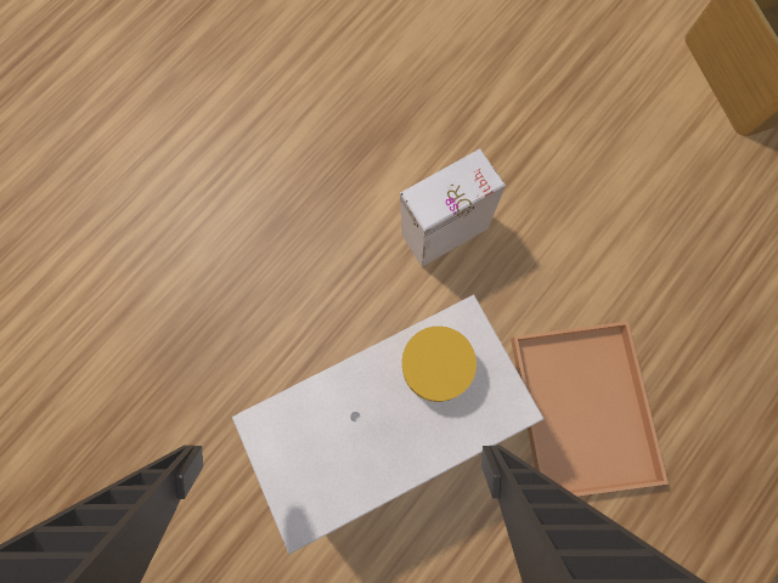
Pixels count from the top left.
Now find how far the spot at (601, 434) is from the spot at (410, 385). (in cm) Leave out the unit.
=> 12
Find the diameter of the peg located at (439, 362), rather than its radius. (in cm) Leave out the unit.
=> 3
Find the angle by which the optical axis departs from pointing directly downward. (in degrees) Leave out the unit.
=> 14
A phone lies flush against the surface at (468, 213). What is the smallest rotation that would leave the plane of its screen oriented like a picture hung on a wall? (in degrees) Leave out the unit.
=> 1
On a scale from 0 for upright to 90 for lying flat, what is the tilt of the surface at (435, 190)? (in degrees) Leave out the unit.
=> 90
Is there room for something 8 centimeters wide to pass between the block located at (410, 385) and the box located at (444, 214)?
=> No.
